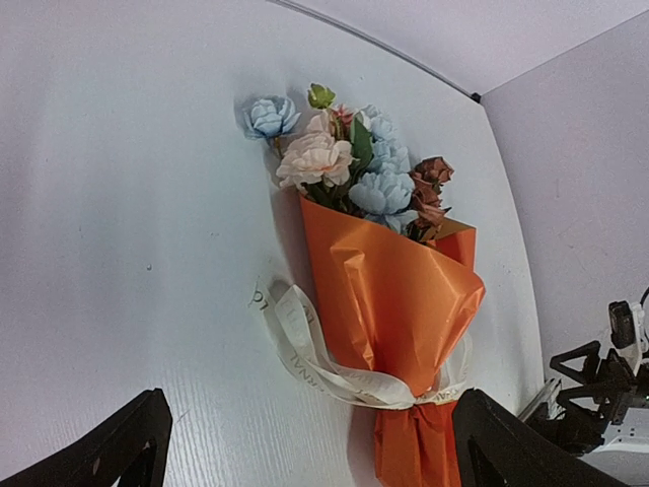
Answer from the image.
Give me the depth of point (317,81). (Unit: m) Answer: around 0.416 meters
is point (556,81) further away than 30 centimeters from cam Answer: yes
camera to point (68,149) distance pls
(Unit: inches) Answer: around 8.8 inches
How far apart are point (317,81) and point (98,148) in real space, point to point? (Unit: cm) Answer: around 28.3 centimeters
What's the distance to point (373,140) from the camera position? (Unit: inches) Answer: around 14.2 inches
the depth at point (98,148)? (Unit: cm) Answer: around 24.0 centimeters
